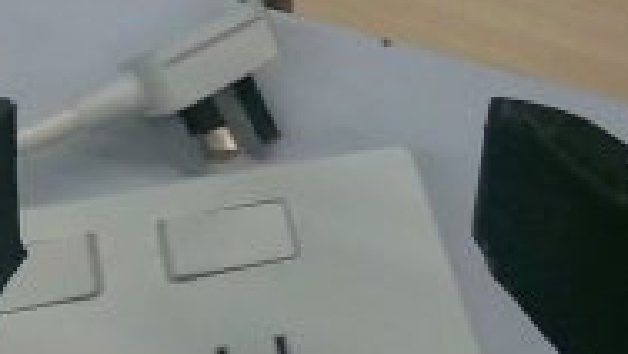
Input: Checking: how far is the surface at (165, 165) from my camera right now? A rough figure will do.
Output: about 19 centimeters
Input: Can you tell how far the surface at (536, 1) is from the camera? A rough figure will do.
Output: about 26 centimeters
Input: Between the surface at (128, 258) and the surface at (288, 61), how much farther out is the latter? A rough figure will do.
Output: about 5 centimeters
